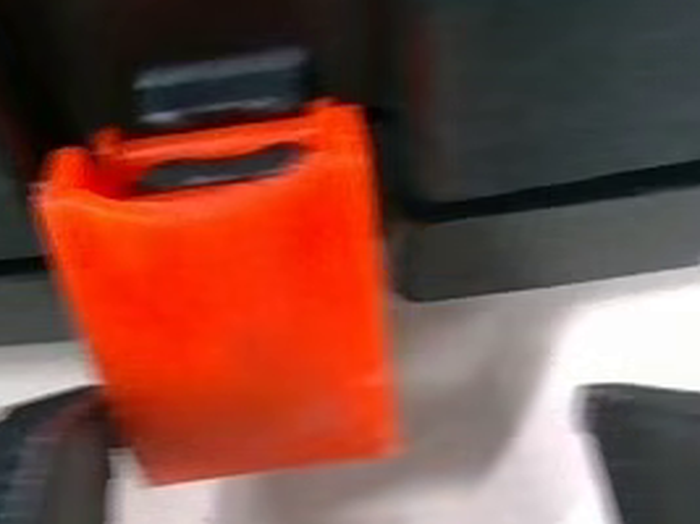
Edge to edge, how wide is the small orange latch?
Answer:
~0.027 meters
